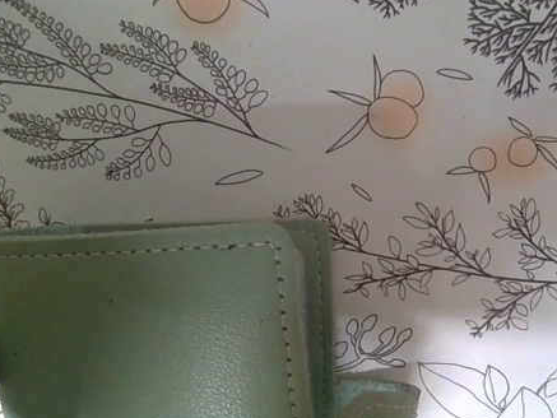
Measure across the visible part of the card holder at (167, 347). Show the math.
Physical span ≈ 7.3 cm
Opposite edges: (6, 411), (332, 322)
Span in the image = √((332 − 6)² + (411 − 322)²) = 338 px
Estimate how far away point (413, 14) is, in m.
0.105
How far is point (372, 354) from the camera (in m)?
0.126
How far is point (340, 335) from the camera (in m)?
0.124
